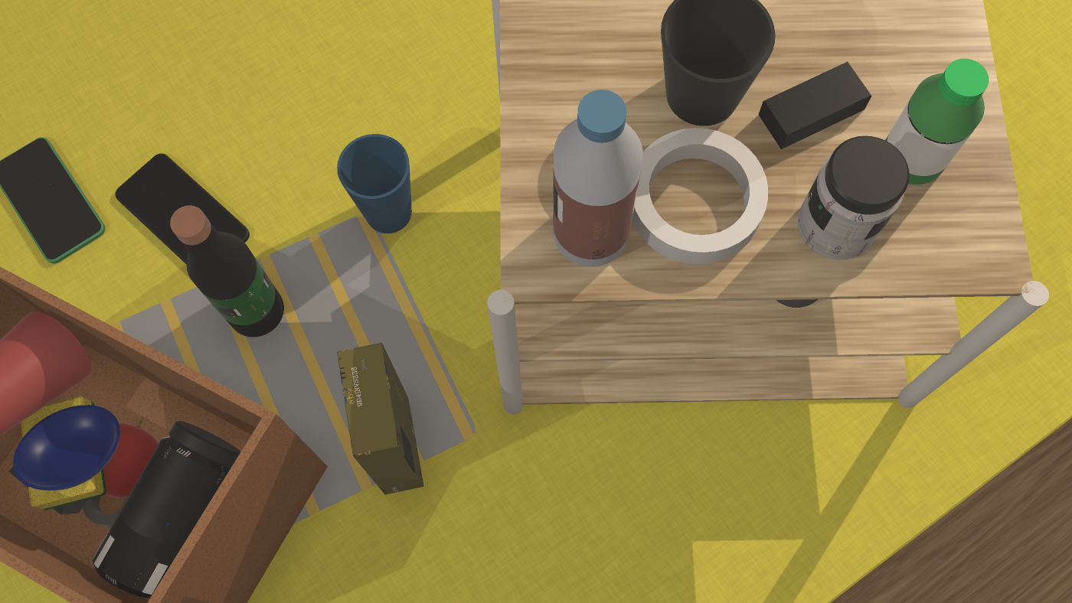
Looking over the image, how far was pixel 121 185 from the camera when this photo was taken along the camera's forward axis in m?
1.198

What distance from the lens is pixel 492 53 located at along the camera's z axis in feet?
4.130

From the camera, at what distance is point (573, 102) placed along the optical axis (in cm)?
88.2

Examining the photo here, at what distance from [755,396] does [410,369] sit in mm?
355

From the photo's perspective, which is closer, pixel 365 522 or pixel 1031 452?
pixel 365 522

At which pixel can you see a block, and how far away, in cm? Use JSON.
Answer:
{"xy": [814, 105], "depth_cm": 85.3}

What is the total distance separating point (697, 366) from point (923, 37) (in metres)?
0.393

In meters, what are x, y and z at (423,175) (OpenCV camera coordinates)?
(-0.124, -0.139, 1.207)

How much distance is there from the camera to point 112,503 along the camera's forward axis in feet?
3.562

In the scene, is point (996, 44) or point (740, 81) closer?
point (740, 81)

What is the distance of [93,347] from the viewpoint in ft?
3.671

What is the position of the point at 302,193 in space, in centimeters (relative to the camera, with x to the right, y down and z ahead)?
(-25.7, -11.9, 120.2)

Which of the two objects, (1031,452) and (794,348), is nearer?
(794,348)

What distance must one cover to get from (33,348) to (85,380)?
193mm

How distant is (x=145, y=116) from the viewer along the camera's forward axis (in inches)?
48.66

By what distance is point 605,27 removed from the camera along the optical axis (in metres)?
0.906

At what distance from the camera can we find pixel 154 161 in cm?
120.7

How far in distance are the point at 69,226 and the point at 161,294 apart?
131mm
